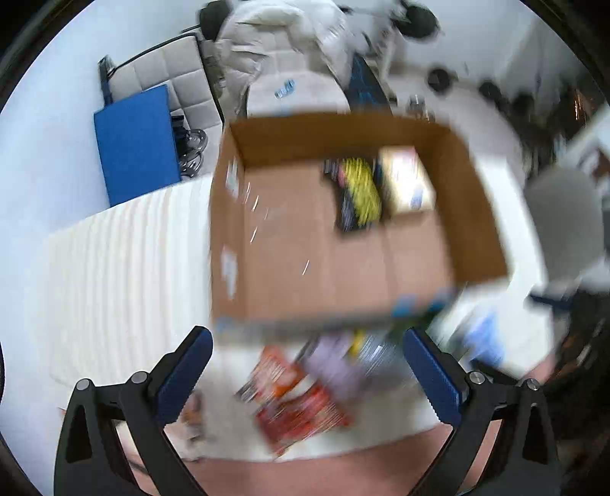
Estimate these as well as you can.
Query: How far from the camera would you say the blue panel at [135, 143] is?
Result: 53.8 cm from the camera.
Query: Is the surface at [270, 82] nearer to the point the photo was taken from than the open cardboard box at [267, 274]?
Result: No.
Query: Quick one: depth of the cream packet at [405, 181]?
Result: I'd say 30.0 cm.
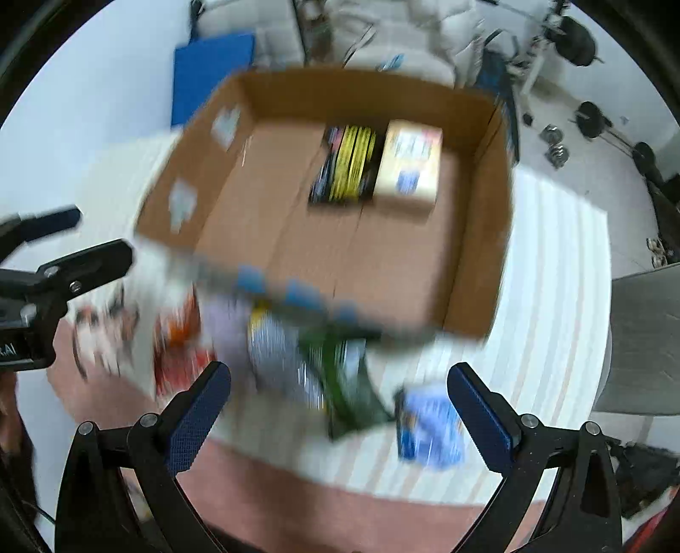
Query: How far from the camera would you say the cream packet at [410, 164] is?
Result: 23.2 cm from the camera.
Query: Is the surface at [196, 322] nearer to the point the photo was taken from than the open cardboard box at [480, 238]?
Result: No.
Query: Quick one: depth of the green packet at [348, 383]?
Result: I'd say 24.4 cm.
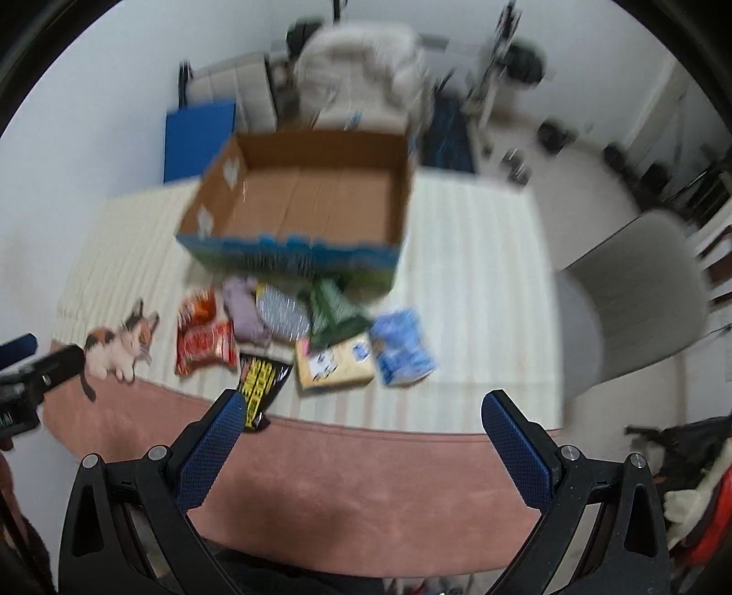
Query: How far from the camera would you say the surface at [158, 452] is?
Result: 6.5 cm from the camera.
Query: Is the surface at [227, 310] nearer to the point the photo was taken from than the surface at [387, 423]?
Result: No.
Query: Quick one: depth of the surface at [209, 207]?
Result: I'd say 38.9 cm.
